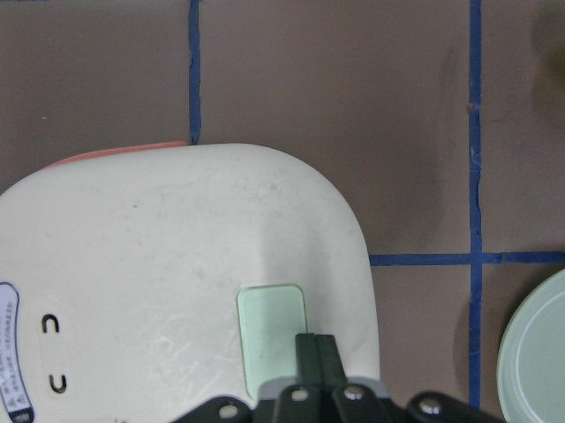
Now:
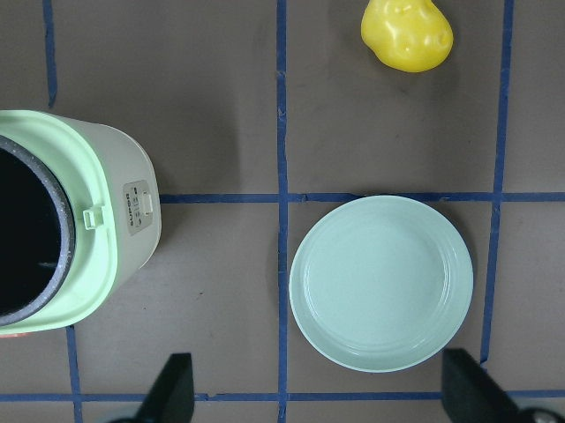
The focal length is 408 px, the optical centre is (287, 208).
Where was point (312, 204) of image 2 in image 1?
[513, 267]
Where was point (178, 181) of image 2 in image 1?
hidden
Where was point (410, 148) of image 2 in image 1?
out of view
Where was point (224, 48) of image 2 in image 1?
[406, 78]
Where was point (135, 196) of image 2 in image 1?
hidden
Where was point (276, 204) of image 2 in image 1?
[467, 267]
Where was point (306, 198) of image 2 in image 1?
[505, 259]
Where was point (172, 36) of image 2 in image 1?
[343, 64]
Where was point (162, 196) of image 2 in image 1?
hidden
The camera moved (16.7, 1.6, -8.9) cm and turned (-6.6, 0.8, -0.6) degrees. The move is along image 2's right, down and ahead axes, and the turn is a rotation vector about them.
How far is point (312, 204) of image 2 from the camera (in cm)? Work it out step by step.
Same point in image 1: (513, 267)
Lens distortion: small
Corrected for the turn = (513, 267) rotated by (6.6, -0.8, 0.6) degrees = (503, 222)
Disparity in x = 503 − 312 = 191 px
Pixels from centre = 503 − 287 = 216 px
Depth = (focal length × move right − pixels from centre × move ahead) / disparity = (408 × 16.7 − 216 × (-8.9)) / 191 = (6813.6 − (-1922.4)) / 191 = 8736 / 191 = 45.7 cm
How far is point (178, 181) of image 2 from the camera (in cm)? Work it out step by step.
Same point in image 1: hidden, so can't triangulate
Depth by eye ≈ 45.2 cm
